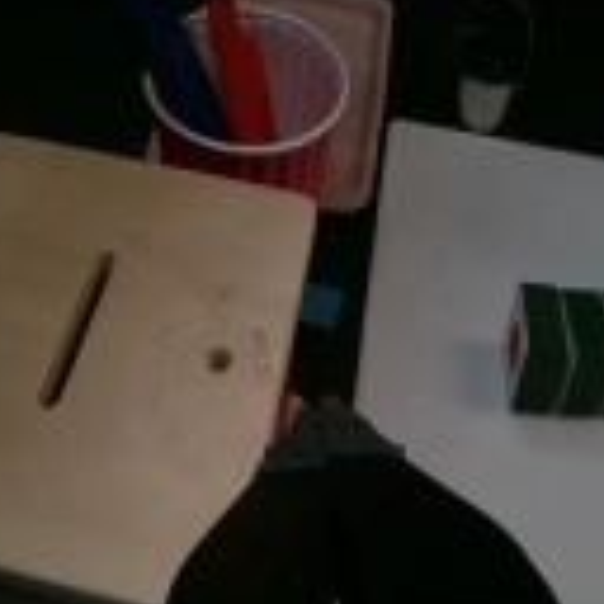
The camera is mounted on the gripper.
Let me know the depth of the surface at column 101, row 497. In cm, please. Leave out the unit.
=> 22.8
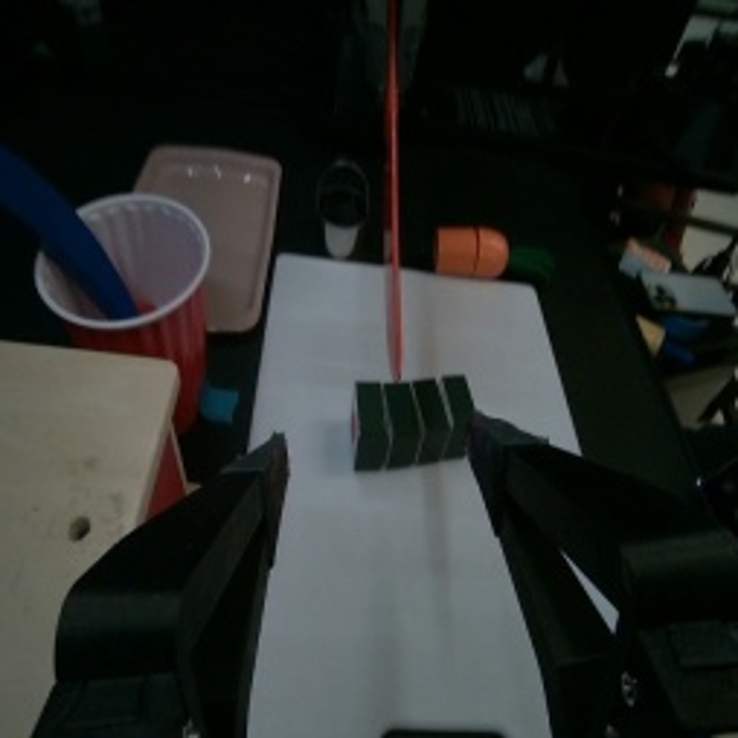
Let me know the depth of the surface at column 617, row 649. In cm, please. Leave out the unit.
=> 7.7
